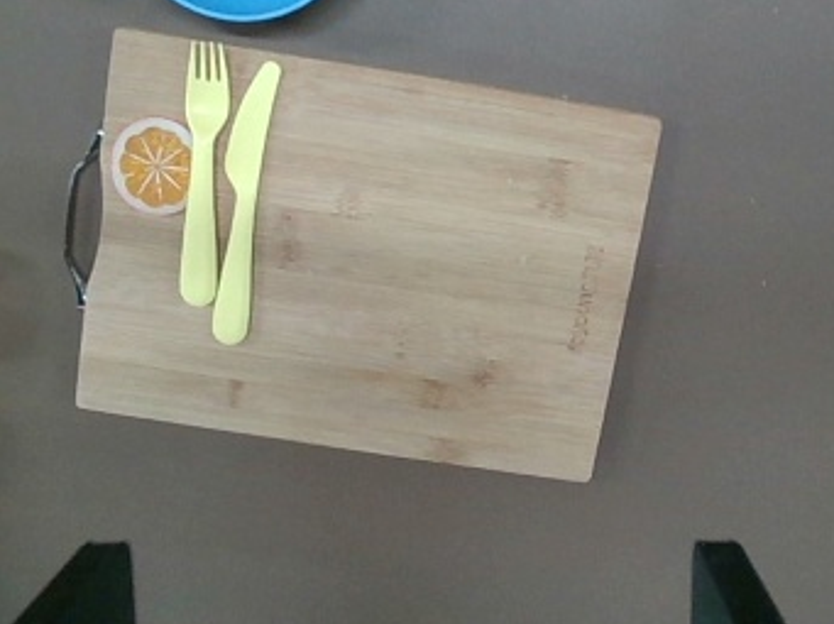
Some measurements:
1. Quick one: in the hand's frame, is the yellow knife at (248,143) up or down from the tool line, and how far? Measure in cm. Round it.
up: 6 cm
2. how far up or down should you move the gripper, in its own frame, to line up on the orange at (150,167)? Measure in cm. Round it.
up: 5 cm
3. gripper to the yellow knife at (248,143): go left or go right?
left
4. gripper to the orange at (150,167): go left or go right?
left
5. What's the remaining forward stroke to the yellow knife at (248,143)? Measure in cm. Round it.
41 cm
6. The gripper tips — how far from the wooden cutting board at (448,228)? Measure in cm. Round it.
42 cm
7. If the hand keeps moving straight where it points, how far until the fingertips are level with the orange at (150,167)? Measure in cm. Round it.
41 cm
